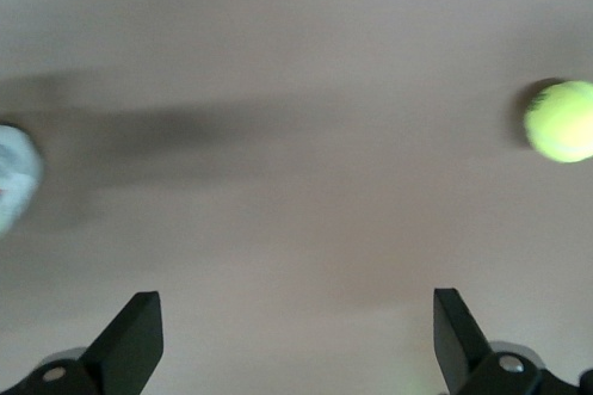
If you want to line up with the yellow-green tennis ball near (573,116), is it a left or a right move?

Right

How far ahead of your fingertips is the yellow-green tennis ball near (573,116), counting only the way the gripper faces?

205 mm

